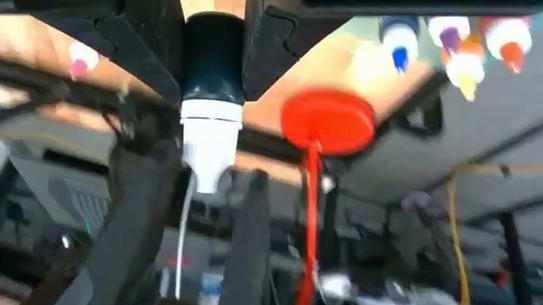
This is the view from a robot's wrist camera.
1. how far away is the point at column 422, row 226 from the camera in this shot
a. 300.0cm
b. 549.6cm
a.
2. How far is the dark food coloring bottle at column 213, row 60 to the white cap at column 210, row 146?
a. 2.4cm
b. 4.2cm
a.
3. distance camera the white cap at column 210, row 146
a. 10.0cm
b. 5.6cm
a.
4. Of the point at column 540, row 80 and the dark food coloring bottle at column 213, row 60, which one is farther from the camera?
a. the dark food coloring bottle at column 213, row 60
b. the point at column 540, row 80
b.
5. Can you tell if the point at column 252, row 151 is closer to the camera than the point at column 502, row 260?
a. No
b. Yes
b.
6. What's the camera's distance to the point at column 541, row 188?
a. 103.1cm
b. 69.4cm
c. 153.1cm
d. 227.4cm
d.
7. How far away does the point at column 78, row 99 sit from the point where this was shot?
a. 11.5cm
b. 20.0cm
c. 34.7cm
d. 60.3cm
d.
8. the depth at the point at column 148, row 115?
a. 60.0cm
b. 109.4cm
a.
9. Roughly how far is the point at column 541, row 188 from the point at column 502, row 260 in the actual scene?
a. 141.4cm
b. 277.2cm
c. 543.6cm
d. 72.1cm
a.
